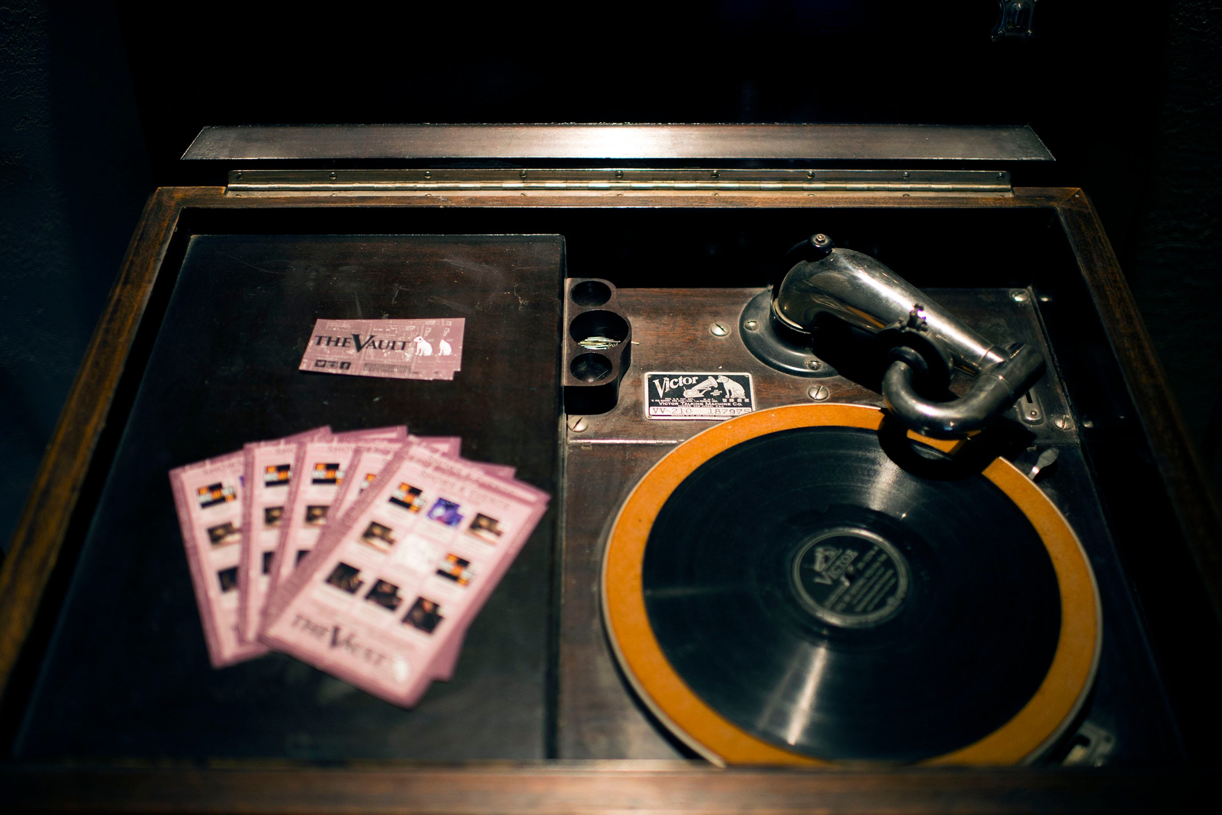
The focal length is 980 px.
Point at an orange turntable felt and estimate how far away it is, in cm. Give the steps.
Location: (755, 749)
Edges: (605, 573), (1100, 639)
Span in pixels = √((1100 - 605)² + (639 - 573)²) = 499 px
Physical span ≈ 28.8 cm
Depth = focal length · physical span / span in pixels = 980 · 28.8 / 499 = 56.6 cm
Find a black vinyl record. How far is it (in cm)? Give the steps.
Location: (851, 599)
Edges: (649, 544), (1052, 650)
Span in pixels = √((1052 - 649)² + (650 - 544)²) = 417 px
Physical span ≈ 24.7 cm
Depth = focal length · physical span / span in pixels = 980 · 24.7 / 417 = 58.0 cm
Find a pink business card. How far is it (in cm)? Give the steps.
Location: (386, 348)
Edges: (305, 350), (461, 347)
Span in pixels = √((461 - 305)² + (350 - 347)²) = 156 px
Physical span ≈ 10.6 cm
Depth = focal length · physical span / span in pixels = 980 · 10.6 / 156 = 66.6 cm
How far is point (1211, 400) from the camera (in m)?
0.955
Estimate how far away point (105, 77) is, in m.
0.816
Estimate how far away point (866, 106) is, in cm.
75.4
